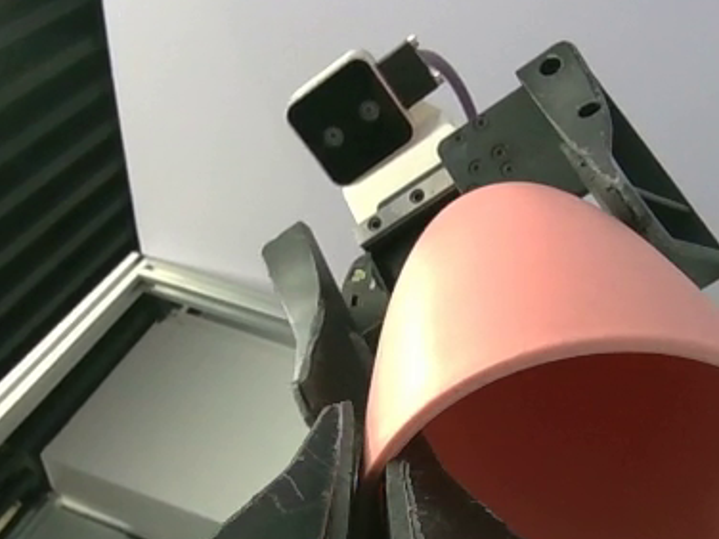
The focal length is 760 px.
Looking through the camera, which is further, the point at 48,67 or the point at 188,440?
the point at 188,440

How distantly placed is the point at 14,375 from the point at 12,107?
1.76m

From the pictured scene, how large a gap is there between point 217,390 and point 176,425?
224 millimetres

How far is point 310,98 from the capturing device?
0.989 ft

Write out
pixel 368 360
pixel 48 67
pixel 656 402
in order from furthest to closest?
pixel 48 67 → pixel 368 360 → pixel 656 402

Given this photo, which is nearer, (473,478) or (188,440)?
(473,478)

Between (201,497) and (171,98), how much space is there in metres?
2.11

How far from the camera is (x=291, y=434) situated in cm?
282.9

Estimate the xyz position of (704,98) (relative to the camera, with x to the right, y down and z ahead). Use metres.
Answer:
(0.266, -0.131, 0.583)

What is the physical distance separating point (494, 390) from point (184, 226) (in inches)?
28.79

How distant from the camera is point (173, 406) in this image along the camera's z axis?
2.92m

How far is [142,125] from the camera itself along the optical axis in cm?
80.4

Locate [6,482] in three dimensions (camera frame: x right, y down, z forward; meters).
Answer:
(-1.294, 0.782, 2.715)

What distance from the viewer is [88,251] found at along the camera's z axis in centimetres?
279.2

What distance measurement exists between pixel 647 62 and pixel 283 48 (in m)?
0.31

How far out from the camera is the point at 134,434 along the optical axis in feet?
9.18

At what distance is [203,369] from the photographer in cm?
307.3

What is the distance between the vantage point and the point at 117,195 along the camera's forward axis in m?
2.85

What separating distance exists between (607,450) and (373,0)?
541 mm

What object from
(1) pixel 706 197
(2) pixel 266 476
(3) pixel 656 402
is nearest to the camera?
(3) pixel 656 402

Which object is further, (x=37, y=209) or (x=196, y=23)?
(x=37, y=209)

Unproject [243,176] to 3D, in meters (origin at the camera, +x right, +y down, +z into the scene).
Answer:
(-0.120, -0.095, 0.794)

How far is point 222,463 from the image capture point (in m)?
2.72
